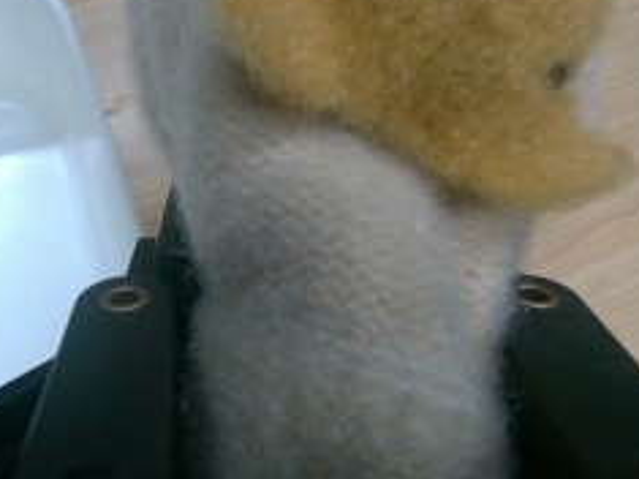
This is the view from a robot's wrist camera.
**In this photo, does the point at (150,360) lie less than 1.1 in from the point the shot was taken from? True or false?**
false

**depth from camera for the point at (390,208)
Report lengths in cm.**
About 6.6 cm from the camera.

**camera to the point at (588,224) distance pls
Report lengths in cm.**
Estimated at 32.4 cm.

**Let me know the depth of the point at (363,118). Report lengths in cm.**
Close to 6.9 cm.

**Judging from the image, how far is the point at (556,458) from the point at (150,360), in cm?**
Looks like 4.3 cm.

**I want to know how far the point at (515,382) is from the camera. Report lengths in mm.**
Estimated at 70 mm.

